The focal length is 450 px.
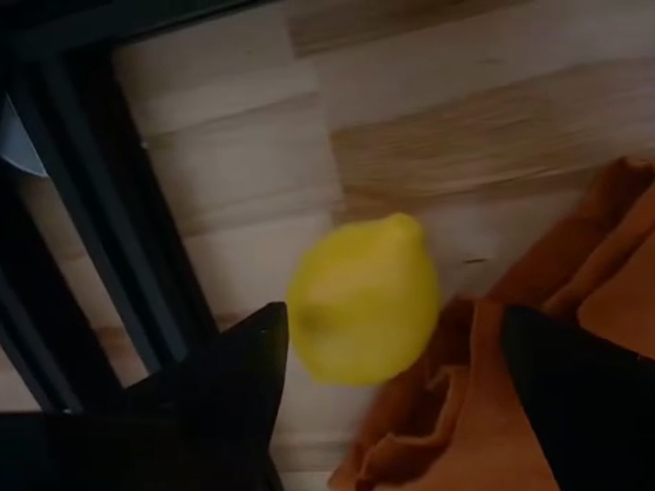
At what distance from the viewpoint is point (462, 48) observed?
11.3 cm

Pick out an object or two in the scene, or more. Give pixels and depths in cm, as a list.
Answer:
- yellow produce (363,298): 11.5 cm

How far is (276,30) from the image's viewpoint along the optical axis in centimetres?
12.1

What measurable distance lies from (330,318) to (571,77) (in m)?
0.088

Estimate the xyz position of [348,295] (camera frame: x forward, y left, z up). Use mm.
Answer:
(116, -5, -13)

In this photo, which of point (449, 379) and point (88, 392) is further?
point (88, 392)

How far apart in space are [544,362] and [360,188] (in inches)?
2.82

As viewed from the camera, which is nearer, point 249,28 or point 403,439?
point 249,28

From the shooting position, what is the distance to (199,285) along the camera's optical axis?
0.526 ft

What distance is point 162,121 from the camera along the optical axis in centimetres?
13.8

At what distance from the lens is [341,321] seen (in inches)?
4.62

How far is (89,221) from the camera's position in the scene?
13.6 cm

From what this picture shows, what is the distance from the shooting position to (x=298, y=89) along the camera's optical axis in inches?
4.95

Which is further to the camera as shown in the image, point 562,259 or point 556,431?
point 562,259

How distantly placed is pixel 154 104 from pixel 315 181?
0.175 ft

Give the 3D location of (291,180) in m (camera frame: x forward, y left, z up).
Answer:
(0.137, 0.011, 0.020)

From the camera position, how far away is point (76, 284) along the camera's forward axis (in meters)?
0.171
